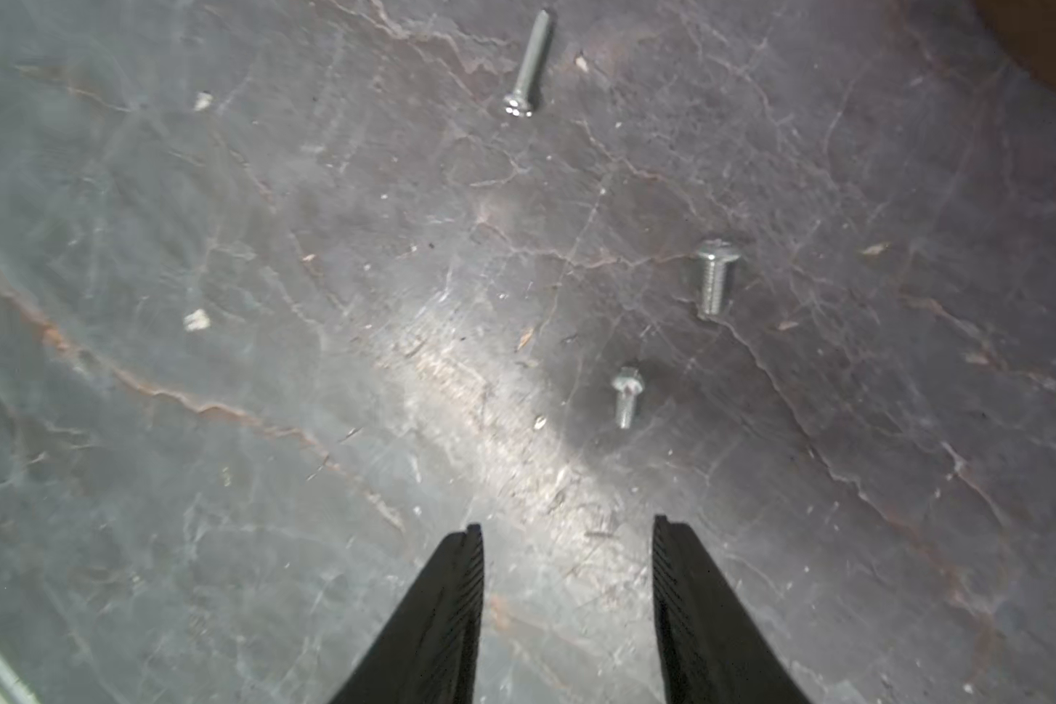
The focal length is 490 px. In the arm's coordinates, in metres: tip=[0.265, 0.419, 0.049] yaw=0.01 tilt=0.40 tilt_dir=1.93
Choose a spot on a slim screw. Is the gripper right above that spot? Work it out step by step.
Slim screw: at (629, 385)
Going straight down, the gripper lands at: (590, 482)
Error right in the image ≈ 0.010 m
Error up in the image ≈ 0.026 m
Image right, in the arm's axes = (cos(yaw), sin(yaw)) = (cos(0.01), sin(0.01)) = (1.000, 0.010)
Image up, in the arm's axes = (-sin(yaw), cos(yaw)) = (-0.010, 1.000)
Move = error right * image right + error up * image up = 0.010 * (1.000, 0.010) + 0.026 * (-0.010, 1.000) = (0.010, 0.026) m
Target = tip + move = (0.265, 0.419) + (0.010, 0.026) = (0.275, 0.445) m
Distance to move = sqrt(0.010^2 + 0.026^2) = 0.028 m
Lined up (within 0.02 m)? 0.028 >= 0.02, so no
